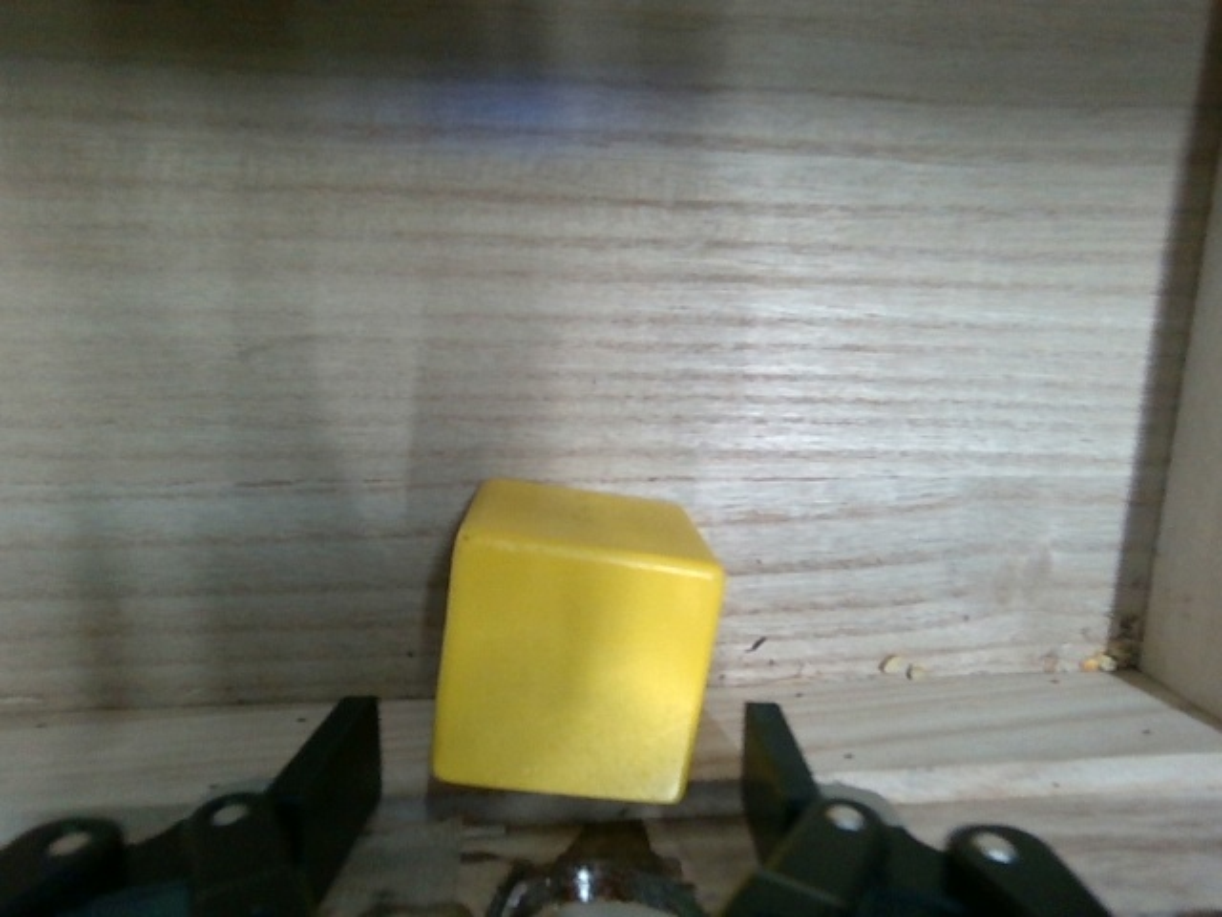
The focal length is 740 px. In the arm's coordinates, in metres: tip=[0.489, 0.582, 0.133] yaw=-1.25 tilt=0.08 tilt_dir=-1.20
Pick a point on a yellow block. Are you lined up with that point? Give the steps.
Yellow block: pixel (577, 642)
Where the gripper would land: (567, 730)
Offset right in the picture ≈ 0.003 m
Offset up in the picture ≈ 0.030 m
Picture right, in the arm's axes = (cos(yaw), sin(yaw)) = (cos(-1.25), sin(-1.25)) = (0.315, -0.949)
Picture up, in the arm's axes = (-sin(yaw), cos(yaw)) = (0.949, 0.315)
Move = offset right × picture right + offset up × picture up = 0.003 × (0.315, -0.949) + 0.030 × (0.949, 0.315) = (0.029, 0.007) m
Goal = tip + move = (0.489, 0.582) + (0.029, 0.007) = (0.518, 0.589) m
Length of the move = √(0.029² + 0.007²) = 0.030 m
Lined up (within 0.02 m)? 0.030 ≥ 0.02, so no
